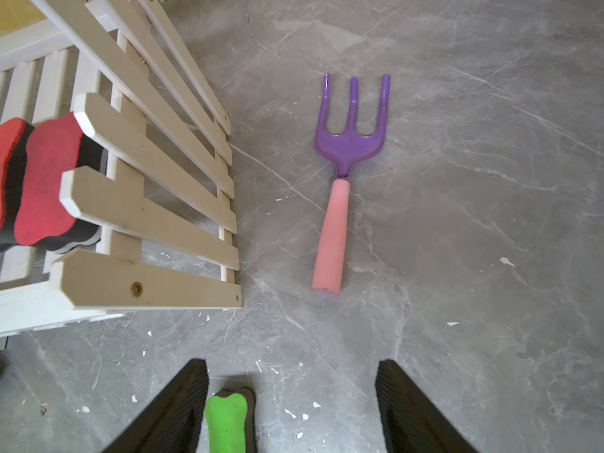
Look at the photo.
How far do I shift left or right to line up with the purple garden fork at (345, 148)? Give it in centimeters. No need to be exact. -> Right: 6cm
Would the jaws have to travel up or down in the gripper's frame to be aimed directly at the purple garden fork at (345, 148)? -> Up
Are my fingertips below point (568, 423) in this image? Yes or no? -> No
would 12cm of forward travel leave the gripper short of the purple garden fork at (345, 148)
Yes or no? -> Yes
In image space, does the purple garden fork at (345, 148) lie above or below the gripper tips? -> Above
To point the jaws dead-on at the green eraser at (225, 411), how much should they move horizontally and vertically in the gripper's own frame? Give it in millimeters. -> Left: 52mm, down: 130mm
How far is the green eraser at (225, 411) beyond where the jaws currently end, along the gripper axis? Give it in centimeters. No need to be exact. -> 6cm
